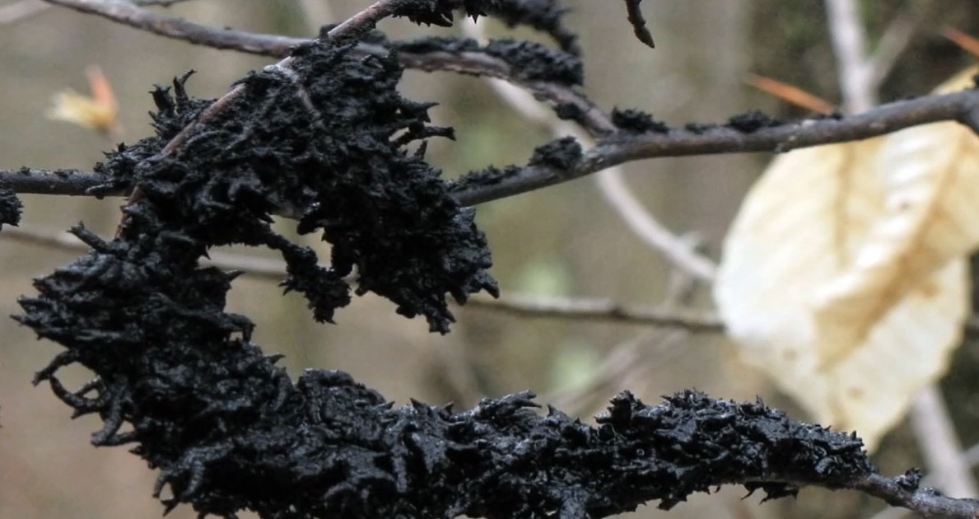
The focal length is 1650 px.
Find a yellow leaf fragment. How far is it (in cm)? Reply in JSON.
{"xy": [812, 255], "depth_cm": 28.8}
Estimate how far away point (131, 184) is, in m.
0.174
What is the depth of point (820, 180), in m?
0.286
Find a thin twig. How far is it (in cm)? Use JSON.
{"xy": [605, 178], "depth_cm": 38.6}
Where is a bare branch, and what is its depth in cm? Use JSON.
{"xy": [596, 310], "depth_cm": 32.8}
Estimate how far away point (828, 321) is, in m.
0.277
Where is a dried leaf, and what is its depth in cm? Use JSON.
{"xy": [88, 105], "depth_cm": 29.6}
